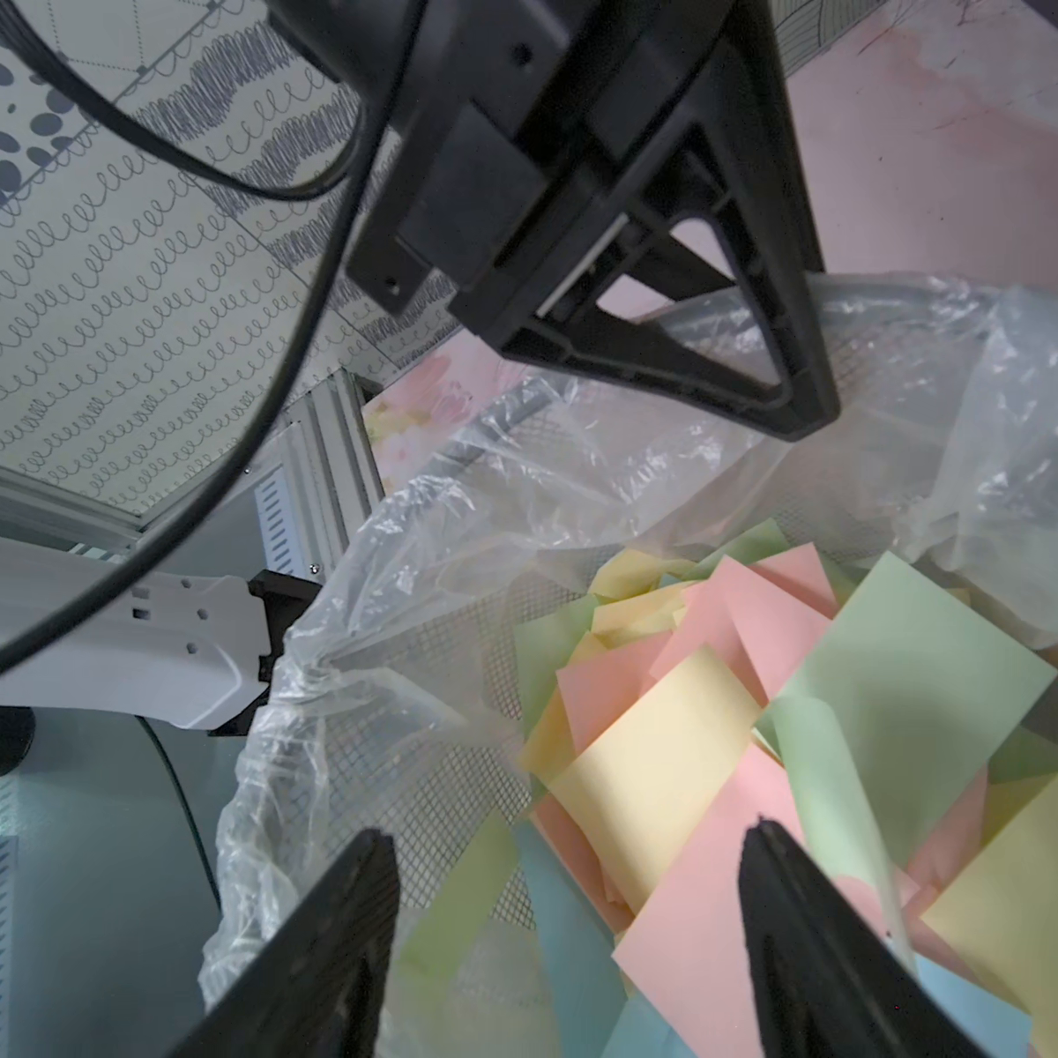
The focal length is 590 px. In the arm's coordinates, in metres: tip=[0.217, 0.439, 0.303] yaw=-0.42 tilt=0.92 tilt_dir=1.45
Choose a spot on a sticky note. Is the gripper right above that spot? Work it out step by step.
Sticky note: pixel (643, 780)
Where the gripper would land: (682, 823)
Error right in the picture: about -0.013 m
Error up in the picture: about 0.011 m
Picture right, in the arm's axes = (cos(yaw), sin(yaw)) = (cos(-0.42), sin(-0.42)) = (0.913, -0.408)
Picture up, in the arm's axes = (-sin(yaw), cos(yaw)) = (0.408, 0.913)
Move = error right * picture right + error up * picture up = -0.013 * (0.913, -0.408) + 0.011 * (0.408, 0.913) = (-0.007, 0.015) m
Goal = tip + move = (0.217, 0.439) + (-0.007, 0.015) = (0.210, 0.454) m
Distance to move = sqrt((-0.007)^2 + 0.015^2) = 0.017 m
Lined up (within 0.02 m)? 0.017 < 0.02, so yes
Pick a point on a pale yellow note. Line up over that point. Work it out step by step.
Pale yellow note: pixel (631, 619)
Where the gripper would land: (682, 823)
Error right in the picture: about -0.017 m
Error up in the picture: about 0.065 m
Picture right, in the arm's axes = (cos(yaw), sin(yaw)) = (cos(-0.42), sin(-0.42)) = (0.913, -0.408)
Picture up, in the arm's axes = (-sin(yaw), cos(yaw)) = (0.408, 0.913)
Move = error right * picture right + error up * picture up = -0.017 * (0.913, -0.408) + 0.065 * (0.408, 0.913) = (0.011, 0.066) m
Goal = tip + move = (0.217, 0.439) + (0.011, 0.066) = (0.228, 0.505) m
Distance to move = sqrt(0.011^2 + 0.066^2) = 0.067 m
Lined up before moving (within 0.02 m)? 0.067 >= 0.02, so no
